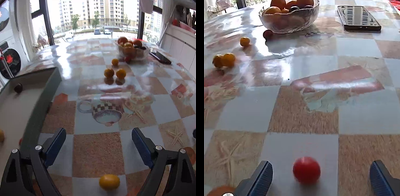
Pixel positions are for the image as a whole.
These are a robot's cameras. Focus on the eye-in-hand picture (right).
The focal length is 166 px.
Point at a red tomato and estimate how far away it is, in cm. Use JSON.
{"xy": [306, 170], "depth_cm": 10.9}
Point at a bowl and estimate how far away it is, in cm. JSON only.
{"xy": [290, 23], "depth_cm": 26.1}
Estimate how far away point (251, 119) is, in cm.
16.0
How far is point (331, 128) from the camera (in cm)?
14.8
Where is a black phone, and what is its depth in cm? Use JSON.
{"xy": [358, 17], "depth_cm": 29.7}
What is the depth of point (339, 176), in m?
0.121
